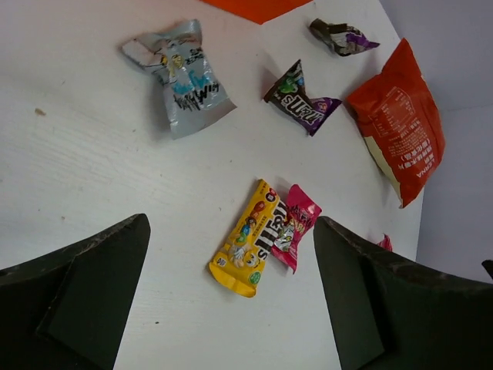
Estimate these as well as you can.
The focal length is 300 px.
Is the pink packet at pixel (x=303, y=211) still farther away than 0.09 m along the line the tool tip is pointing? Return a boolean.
true
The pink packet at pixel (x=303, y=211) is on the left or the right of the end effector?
right
